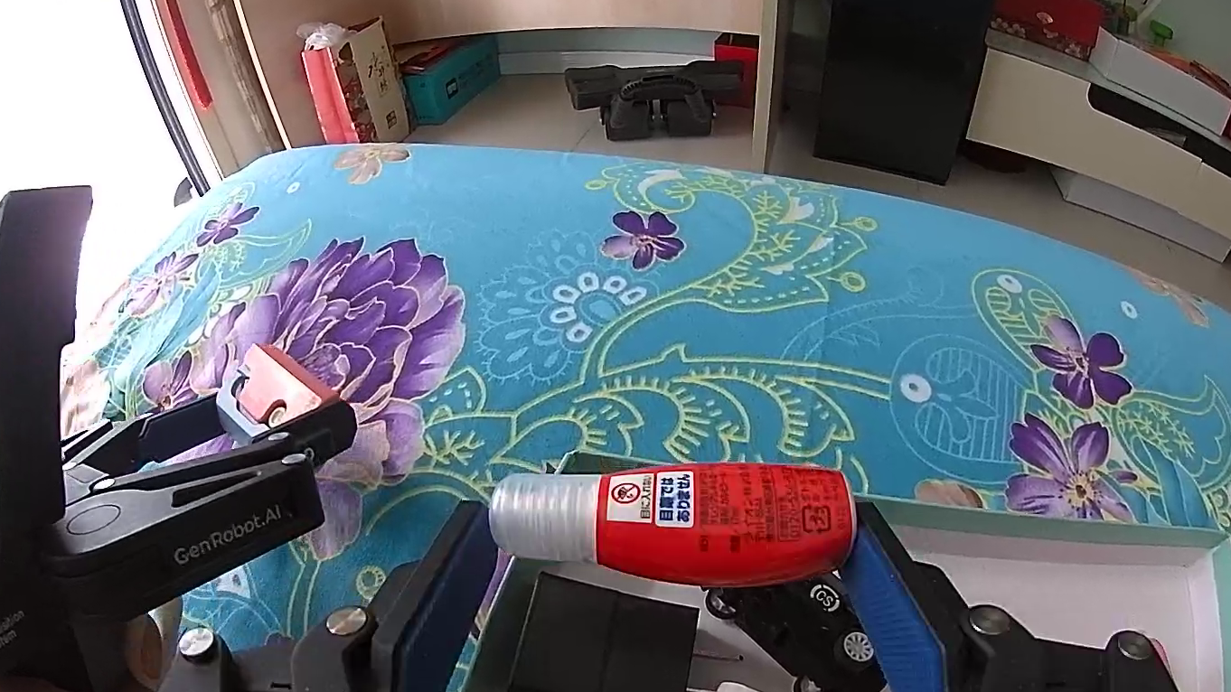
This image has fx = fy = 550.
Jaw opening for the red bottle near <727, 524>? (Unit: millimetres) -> It's about 23 millimetres across.
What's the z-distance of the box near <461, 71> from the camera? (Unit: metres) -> Somewhere near 1.378 metres.
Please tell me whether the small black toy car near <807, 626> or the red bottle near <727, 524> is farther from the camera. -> The small black toy car is the farther one.
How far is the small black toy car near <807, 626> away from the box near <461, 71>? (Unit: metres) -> Straight line: 1.667 metres.
